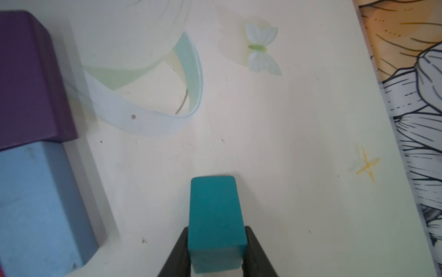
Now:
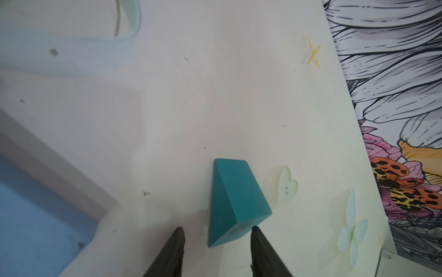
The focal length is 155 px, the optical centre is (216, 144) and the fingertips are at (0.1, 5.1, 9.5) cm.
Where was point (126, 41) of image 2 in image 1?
[181, 118]
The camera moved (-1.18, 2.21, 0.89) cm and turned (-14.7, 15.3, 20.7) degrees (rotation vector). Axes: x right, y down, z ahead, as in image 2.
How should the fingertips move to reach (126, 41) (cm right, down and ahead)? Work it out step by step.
Match in image 1: (181, 118)
Lens distortion: small
Corrected for the turn = (181, 118) rotated by (14.7, -15.3, -20.7) degrees = (113, 95)
Parallax in y = 95 - 41 = 54 px
Pixels from centre = 95 - 144 = -49 px
Depth = (focal length * move down - pixels from centre * move ahead) / parallax = (155 * 2.21 - (-49) * 0.89) / 54 = (342.55 - (-43.61)) / 54 = 386.16 / 54 = 7.2 cm
Right of the camera: about -4.2 cm
Down from the camera: about -4.5 cm
From the fingertips = (right, down, depth) - fingertips = (-4.2, -4.5, 7.2) - (0.1, 5.1, 9.5) = (-4.3, -9.6, -2.3) cm
Would the fingertips close on that exact spot? no
